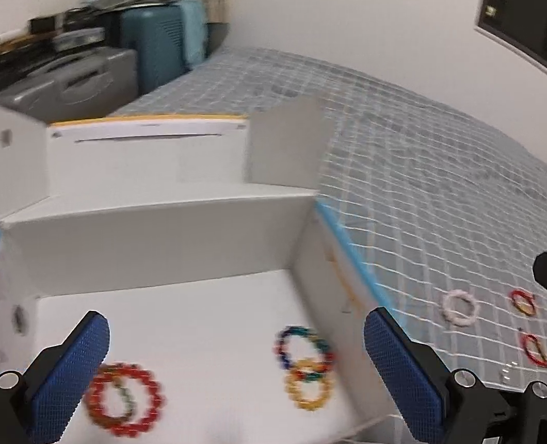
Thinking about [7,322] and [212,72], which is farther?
[212,72]

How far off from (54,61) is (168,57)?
15.62 inches

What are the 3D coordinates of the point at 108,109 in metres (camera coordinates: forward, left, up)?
(0.732, 0.434, 0.309)

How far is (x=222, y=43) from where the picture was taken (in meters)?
1.185

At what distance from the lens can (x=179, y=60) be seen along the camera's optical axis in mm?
958

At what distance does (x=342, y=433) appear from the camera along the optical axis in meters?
0.263

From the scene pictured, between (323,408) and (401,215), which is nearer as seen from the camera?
(323,408)

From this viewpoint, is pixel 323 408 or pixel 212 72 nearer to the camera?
pixel 323 408

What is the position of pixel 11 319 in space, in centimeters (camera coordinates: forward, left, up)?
(21.1, 24.2, -9.2)

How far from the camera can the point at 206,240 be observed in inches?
12.94

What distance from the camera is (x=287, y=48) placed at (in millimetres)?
1136

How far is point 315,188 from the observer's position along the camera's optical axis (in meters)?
0.351

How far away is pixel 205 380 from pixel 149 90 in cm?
88.3

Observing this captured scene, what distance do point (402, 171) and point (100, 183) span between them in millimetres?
662

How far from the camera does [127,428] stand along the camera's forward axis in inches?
8.60

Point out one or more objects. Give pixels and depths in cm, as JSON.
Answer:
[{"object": "white box", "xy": [156, 250], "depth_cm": 31.3}]

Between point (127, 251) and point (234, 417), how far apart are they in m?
0.198

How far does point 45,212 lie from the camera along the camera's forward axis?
23.8cm
